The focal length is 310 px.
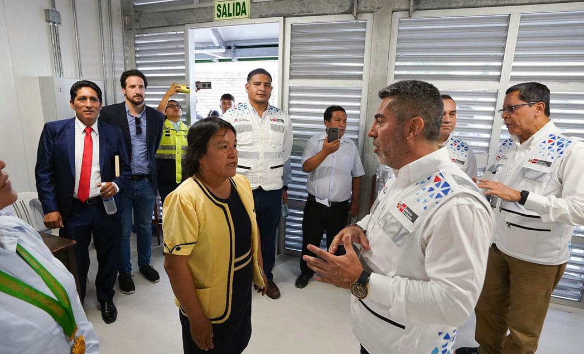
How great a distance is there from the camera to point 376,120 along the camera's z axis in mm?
1201

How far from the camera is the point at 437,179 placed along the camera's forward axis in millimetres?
1035

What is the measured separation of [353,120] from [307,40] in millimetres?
988

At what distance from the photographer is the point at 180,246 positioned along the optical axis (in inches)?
49.7

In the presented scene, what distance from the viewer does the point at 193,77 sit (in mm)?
3880

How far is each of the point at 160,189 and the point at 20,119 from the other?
1.42 metres

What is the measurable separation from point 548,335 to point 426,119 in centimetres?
266

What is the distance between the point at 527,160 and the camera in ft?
6.44

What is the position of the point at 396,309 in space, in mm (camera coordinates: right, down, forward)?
(329, 419, 977)

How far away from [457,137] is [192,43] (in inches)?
126

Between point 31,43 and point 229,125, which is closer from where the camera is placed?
point 229,125

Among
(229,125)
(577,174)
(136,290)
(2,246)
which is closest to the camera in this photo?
(2,246)

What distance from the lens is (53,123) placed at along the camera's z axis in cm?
227

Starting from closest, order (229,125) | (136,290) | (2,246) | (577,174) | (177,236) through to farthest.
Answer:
1. (2,246)
2. (177,236)
3. (229,125)
4. (577,174)
5. (136,290)

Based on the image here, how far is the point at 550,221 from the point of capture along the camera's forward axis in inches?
70.7

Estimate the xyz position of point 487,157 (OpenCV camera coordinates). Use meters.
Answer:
(1.86, -0.19, 2.95)

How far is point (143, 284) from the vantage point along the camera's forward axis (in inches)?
119

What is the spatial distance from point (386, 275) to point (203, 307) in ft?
2.66

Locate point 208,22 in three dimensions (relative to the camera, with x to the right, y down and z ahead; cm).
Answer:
(-97, -181, 356)

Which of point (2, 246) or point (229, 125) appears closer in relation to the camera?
point (2, 246)

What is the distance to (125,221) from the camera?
9.68 ft

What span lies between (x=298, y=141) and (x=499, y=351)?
2499mm

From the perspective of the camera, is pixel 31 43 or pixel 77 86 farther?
pixel 31 43
